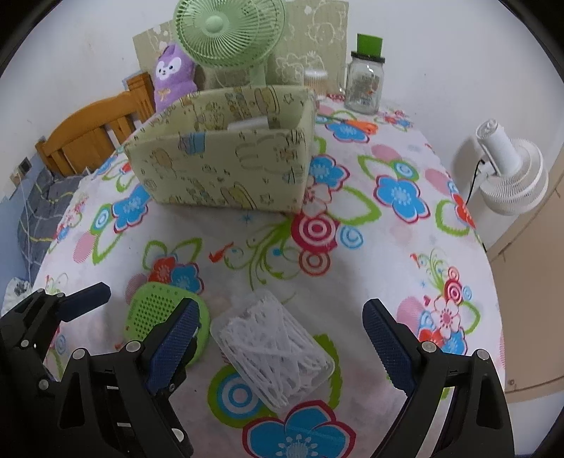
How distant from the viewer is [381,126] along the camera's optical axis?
1.169 feet

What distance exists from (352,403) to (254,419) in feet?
0.25

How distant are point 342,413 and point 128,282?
24.3 centimetres

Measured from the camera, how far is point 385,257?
0.20 metres

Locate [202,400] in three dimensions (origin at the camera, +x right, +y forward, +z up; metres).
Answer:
(-0.063, 0.132, -0.129)

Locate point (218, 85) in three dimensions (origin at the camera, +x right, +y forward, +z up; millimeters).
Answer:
(-175, 479, 440)

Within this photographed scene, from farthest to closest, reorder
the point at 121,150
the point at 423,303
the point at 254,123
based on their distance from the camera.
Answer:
the point at 121,150 → the point at 254,123 → the point at 423,303

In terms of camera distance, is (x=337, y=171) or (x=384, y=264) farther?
(x=337, y=171)

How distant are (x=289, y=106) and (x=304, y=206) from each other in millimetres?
149

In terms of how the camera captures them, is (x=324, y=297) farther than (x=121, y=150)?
No

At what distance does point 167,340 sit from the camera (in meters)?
0.07

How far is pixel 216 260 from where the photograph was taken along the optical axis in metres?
0.21

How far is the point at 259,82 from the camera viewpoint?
0.38m

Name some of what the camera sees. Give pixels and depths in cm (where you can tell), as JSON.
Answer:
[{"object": "pale green fabric storage box", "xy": [225, 169], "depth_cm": 18.6}, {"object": "green lid", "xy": [369, 45]}]

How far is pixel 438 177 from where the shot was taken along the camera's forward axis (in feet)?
0.88

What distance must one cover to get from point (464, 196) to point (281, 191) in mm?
672

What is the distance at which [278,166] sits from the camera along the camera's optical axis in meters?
0.18

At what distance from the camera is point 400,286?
0.18 metres
